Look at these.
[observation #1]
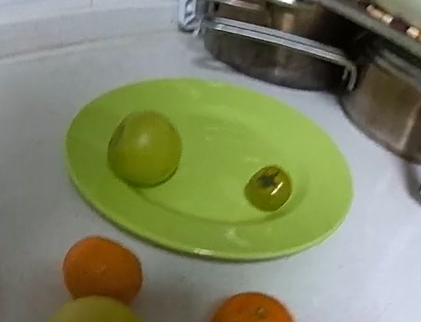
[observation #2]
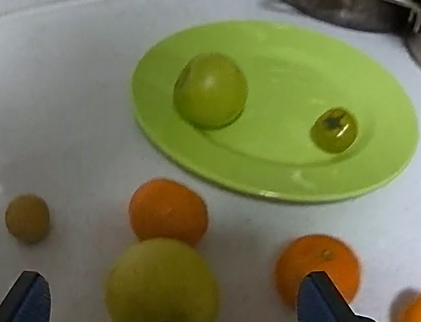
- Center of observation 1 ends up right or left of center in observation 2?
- Right.
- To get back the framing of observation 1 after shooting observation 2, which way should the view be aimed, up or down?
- Up.
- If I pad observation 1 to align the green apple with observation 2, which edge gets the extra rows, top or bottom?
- Bottom.
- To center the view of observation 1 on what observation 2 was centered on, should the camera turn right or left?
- Left.
